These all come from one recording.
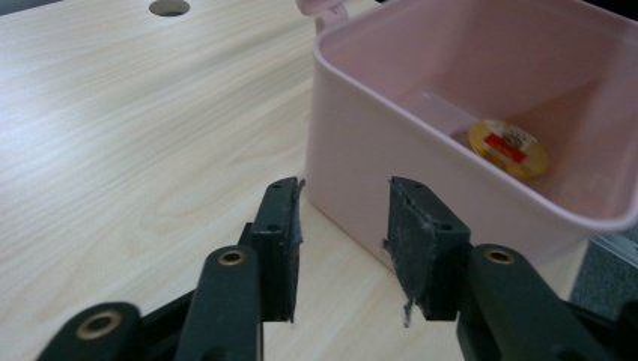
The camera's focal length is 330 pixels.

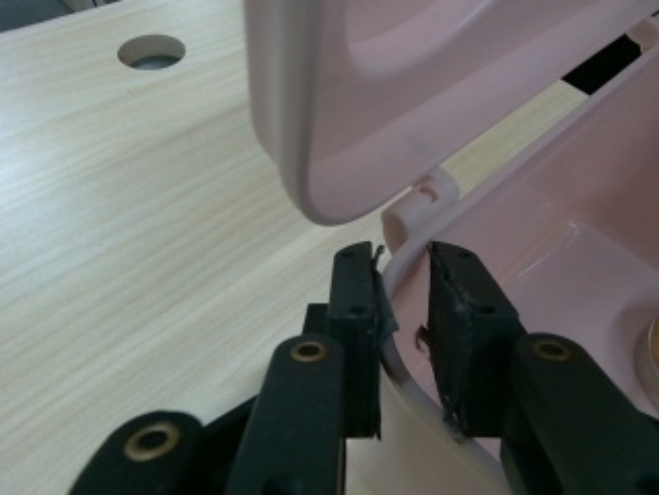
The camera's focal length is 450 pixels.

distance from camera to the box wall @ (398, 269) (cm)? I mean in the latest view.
Roughly 9.1 cm from the viewpoint.
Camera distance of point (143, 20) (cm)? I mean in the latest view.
Roughly 39.4 cm from the viewpoint.
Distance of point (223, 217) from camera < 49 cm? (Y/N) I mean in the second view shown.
Y
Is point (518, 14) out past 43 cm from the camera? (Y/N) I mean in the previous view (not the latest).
N
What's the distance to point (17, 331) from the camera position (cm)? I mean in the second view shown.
Maybe 22.3 cm.
